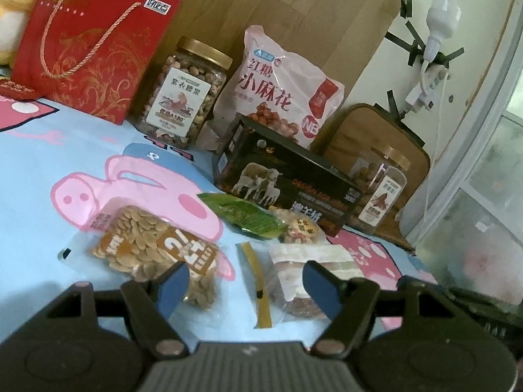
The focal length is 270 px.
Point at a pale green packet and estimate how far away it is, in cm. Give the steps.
Location: (240, 213)
Opposite edges: (205, 193), (280, 234)
Size in the image = √((280 − 205)² + (234 − 193)²) = 85 px
Physical size ≈ 9.4 cm
Distance = focal length × physical size ÷ size in the image = 270 × 9.4 ÷ 85 = 29.9 cm
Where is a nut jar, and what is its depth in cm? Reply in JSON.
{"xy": [189, 83], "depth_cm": 34.1}
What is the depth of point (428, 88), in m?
0.491
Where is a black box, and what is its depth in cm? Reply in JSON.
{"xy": [258, 165], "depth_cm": 32.4}
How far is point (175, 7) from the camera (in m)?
0.274
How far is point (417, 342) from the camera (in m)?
0.052
